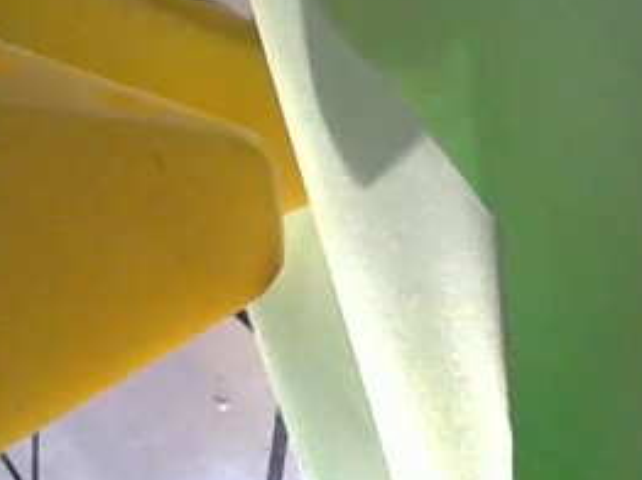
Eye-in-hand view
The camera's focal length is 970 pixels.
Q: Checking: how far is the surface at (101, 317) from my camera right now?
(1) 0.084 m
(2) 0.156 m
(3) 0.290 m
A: (1) 0.084 m
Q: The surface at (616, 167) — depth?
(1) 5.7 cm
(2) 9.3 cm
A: (2) 9.3 cm
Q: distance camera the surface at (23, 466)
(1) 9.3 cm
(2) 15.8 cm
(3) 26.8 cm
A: (3) 26.8 cm
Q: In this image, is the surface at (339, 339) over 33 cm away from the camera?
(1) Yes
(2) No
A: (2) No
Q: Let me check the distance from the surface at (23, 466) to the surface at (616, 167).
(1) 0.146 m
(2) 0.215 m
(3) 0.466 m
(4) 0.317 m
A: (2) 0.215 m
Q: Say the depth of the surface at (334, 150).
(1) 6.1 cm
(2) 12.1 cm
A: (2) 12.1 cm
